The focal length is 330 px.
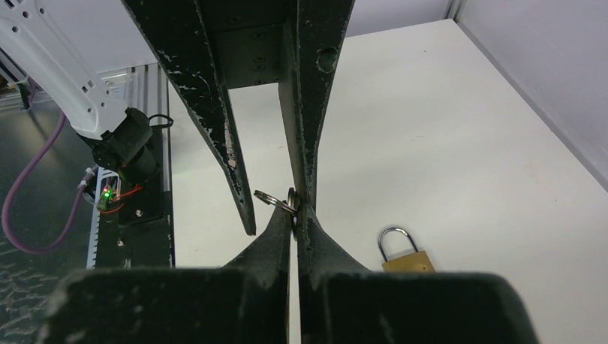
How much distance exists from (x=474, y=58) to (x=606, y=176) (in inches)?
13.38

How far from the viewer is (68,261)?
1.598ft

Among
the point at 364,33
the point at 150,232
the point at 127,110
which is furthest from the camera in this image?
the point at 364,33

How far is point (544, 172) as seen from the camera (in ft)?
1.84

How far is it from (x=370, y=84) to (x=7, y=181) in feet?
2.35

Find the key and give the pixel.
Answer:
[291,200]

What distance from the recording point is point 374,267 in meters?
0.48

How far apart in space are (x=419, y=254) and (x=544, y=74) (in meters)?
0.46

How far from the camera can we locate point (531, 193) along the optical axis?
1.769 feet

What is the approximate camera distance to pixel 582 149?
589 millimetres

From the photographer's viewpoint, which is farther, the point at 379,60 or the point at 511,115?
the point at 379,60

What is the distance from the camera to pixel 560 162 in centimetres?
57.2

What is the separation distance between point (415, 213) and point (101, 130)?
474 millimetres

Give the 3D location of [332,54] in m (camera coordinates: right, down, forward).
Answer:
(0.011, -0.043, 0.119)

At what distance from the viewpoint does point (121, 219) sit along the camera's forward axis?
51.8 centimetres

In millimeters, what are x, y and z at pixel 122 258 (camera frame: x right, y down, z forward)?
(-277, 132, 487)

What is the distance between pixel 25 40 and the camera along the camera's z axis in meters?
0.33

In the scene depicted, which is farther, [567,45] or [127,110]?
[567,45]
